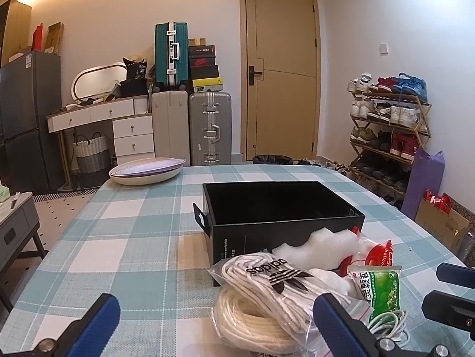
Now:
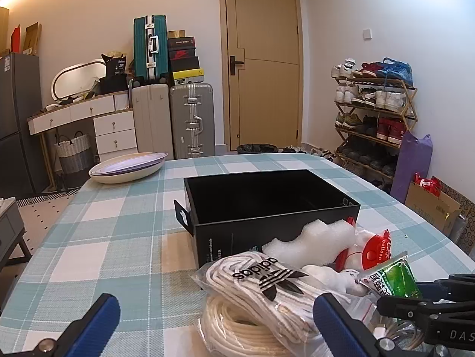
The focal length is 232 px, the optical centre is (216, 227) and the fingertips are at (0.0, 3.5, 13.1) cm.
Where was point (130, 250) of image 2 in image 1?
[148, 247]
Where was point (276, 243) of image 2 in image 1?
[286, 247]
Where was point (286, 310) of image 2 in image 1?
[292, 303]
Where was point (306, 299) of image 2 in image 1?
[310, 296]
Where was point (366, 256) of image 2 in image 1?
[369, 264]
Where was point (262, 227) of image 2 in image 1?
[273, 231]
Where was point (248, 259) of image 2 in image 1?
[260, 258]
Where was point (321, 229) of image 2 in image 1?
[327, 235]
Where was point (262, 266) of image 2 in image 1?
[273, 265]
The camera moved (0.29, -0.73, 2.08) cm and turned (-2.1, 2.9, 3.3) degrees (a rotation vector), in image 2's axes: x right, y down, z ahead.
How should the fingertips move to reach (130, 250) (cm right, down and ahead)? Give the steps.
Match in image 1: (148, 247)
Lens distortion: small
Corrected for the turn = (148, 247) rotated by (2.1, -2.9, -3.3) degrees = (136, 243)
Parallax in y = 243 - 250 = -7 px, too small to triangulate
Estimated depth ≈ 28.2 cm
Right of the camera ≈ -11.1 cm
Down from the camera ≈ 2.9 cm
Offset = (right, down, depth) - fingertips = (-11.1, 2.9, 28.2) - (0.0, 3.5, 13.1) = (-11.1, -0.6, 15.1) cm
Is that point where the fingertips would close? no
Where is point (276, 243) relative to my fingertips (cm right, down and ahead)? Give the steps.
Match in image 1: (286, 247)
Lens distortion: small
Corrected for the turn = (286, 247) rotated by (2.1, -2.9, -3.3) degrees = (274, 235)
Parallax in y = 235 - 243 = -8 px, too small to triangulate
Estimated depth ≈ 20.8 cm
Right of the camera = (x - centre x) × depth / focal length = (276 - 216) × 20.8 / 232 = 5.4 cm
Down from the camera = (y - centre y) × depth / focal length = (243 - 227) × 20.8 / 232 = 1.4 cm
Offset = (right, down, depth) - fingertips = (5.4, 1.4, 20.8) - (0.0, 3.5, 13.1) = (5.4, -2.1, 7.7) cm
Is that point where the fingertips would close? no
